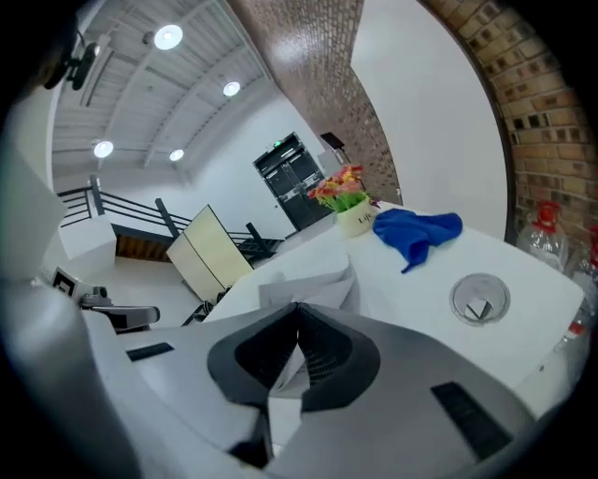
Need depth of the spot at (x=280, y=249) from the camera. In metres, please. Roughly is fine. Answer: I'd estimate 4.7 m.
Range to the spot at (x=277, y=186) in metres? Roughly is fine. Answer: The depth is 5.1 m.
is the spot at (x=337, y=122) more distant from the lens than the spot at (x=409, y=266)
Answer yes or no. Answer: Yes.
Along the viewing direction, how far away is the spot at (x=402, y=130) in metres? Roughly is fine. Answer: Looks like 0.7 m.
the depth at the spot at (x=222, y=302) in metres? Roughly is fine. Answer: 0.5 m, roughly.
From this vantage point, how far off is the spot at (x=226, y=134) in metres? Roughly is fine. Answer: It's roughly 4.5 m from the lens.
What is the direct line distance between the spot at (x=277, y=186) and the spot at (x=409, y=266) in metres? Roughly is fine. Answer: Estimated: 5.4 m.
